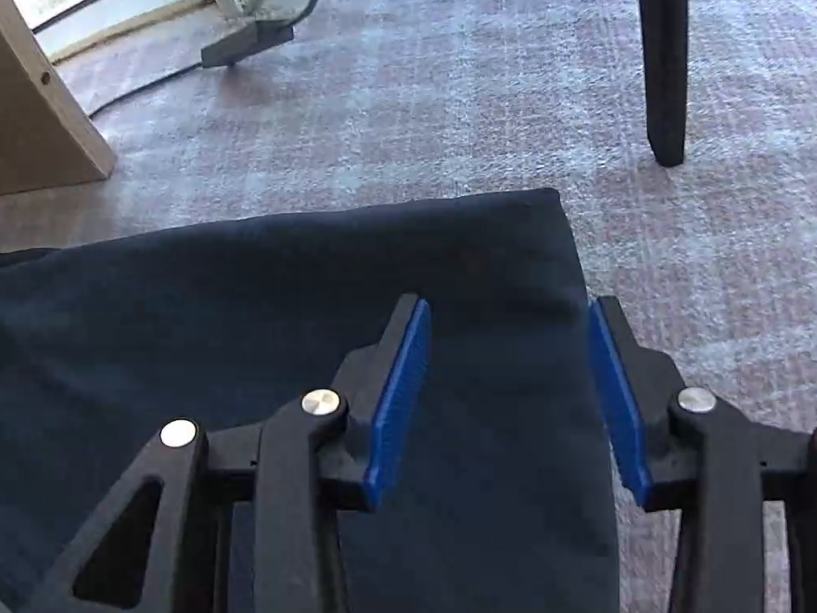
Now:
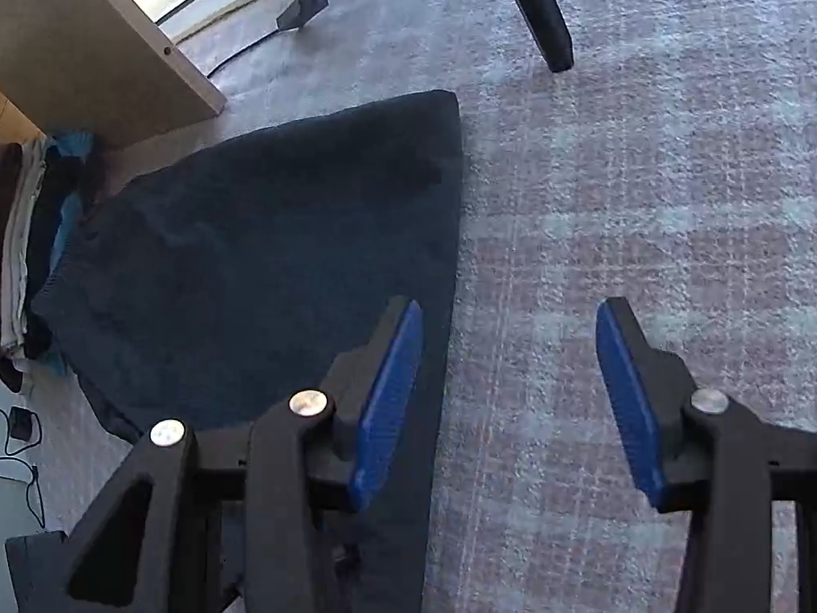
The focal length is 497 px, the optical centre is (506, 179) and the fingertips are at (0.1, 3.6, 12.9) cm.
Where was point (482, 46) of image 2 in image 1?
[553, 124]
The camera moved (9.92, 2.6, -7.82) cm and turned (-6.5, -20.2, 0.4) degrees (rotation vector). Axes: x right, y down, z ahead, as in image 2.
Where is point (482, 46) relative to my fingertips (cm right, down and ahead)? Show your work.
In image 1: (553, 124)
Lens distortion: small
Corrected for the turn = (553, 124) rotated by (6.5, 20.2, -0.4) degrees = (747, 55)
Shift in x = 747 - 482 = 265 px
Pixels from centre = 747 - 506 = 241 px
Depth = (focal length * move right - pixels from centre * move ahead) / shift = (497 * 9.92 - 241 * (-7.82)) / 265 = (4930.24 - (-1884.62)) / 265 = 6814.86 / 265 = 25.7 cm
Right of the camera ~ -1.3 cm
Down from the camera ~ -7.1 cm
Offset = (right, down, depth) - fingertips = (-1.3, -7.1, 25.7) - (0.1, 3.6, 12.9) = (-1.4, -10.7, 12.8) cm
Is that point where the fingertips would close? no
